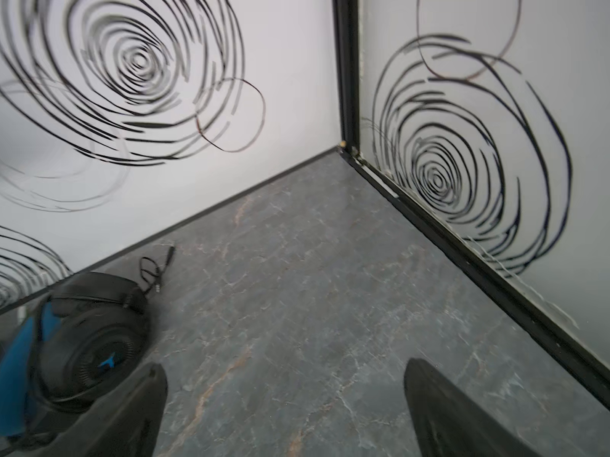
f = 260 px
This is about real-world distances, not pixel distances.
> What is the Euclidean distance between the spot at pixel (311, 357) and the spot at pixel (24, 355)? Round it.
roughly 36 cm
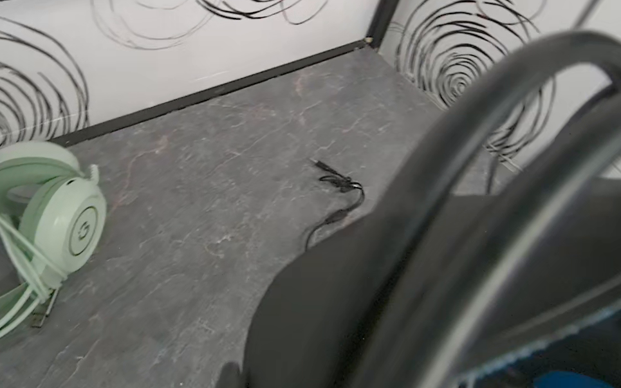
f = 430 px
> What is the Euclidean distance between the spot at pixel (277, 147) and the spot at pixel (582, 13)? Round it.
roughly 48 cm
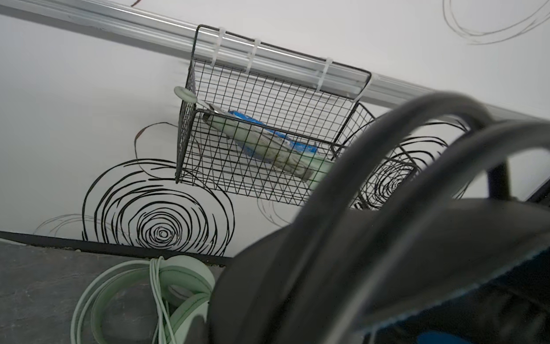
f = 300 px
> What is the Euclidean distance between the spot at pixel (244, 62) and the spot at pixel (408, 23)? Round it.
roughly 25 cm
